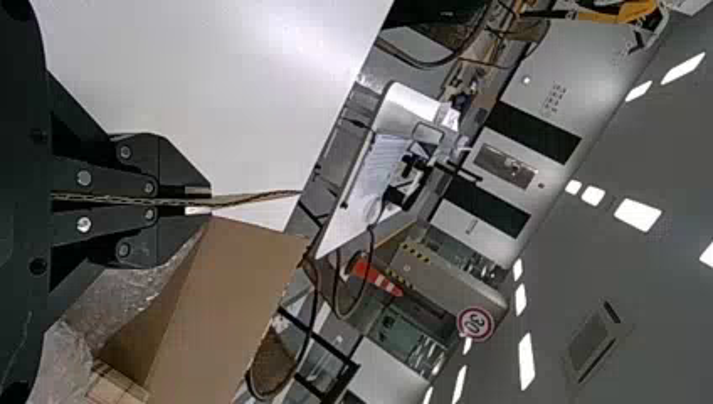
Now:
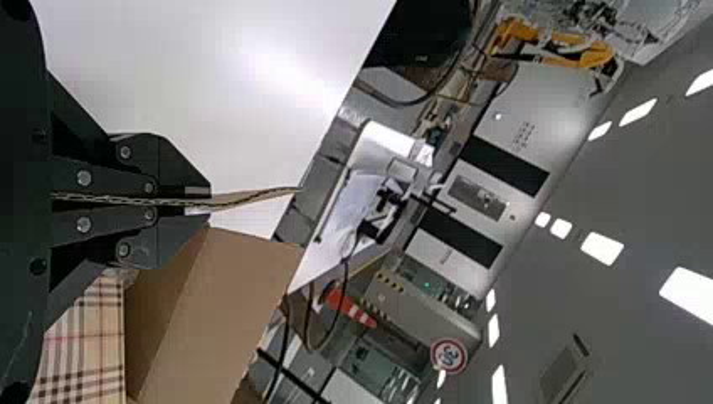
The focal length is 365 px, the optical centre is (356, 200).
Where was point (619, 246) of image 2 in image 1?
[656, 213]
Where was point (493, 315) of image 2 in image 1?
[520, 284]
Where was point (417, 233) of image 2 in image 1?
[442, 203]
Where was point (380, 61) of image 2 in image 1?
[403, 21]
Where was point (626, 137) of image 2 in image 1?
[669, 96]
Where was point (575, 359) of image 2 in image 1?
[606, 325]
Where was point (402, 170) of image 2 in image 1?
[428, 134]
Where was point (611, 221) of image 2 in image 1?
[648, 187]
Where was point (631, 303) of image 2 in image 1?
[667, 270]
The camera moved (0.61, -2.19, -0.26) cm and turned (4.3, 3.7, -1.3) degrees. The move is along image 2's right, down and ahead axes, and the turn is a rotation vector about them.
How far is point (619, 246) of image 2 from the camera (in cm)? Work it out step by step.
In image 1: (656, 213)
Lens distortion: small
Corrected for the turn = (656, 213) rotated by (-4.3, -3.7, 1.3) degrees = (619, 246)
Shift in x = 619 − 619 = 0 px, too small to triangulate
Depth ≈ 410.3 cm
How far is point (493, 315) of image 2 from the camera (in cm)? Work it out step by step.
In image 1: (520, 284)
Lens distortion: small
Corrected for the turn = (520, 284) rotated by (-4.3, -3.7, 1.3) degrees = (493, 314)
Shift in y = 314 − 315 = -1 px, too small to triangulate
Depth ≈ 771.3 cm
